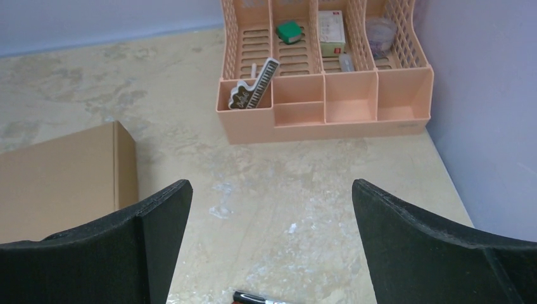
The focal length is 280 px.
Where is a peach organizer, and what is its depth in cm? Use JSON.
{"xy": [321, 104], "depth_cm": 42.8}
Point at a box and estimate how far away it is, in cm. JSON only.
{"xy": [69, 175], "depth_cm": 39.6}
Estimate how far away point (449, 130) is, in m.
0.439
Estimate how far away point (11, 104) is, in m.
0.568
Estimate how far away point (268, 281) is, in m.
0.363
